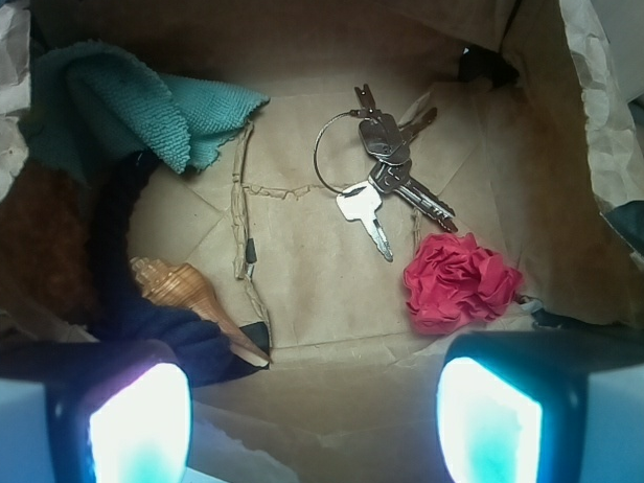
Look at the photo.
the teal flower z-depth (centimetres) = Not found.
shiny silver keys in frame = True.
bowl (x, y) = Not found.
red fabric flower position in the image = (460, 280)
